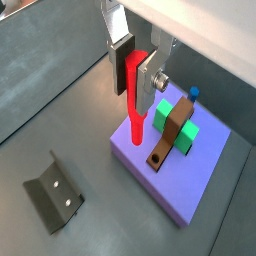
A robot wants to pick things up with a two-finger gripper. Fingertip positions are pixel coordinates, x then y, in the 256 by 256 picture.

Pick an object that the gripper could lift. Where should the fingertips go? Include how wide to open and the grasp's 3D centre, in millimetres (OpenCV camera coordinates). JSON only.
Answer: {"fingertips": [[160, 122], [180, 140]], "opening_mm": 54, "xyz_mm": [101, 6, 350]}

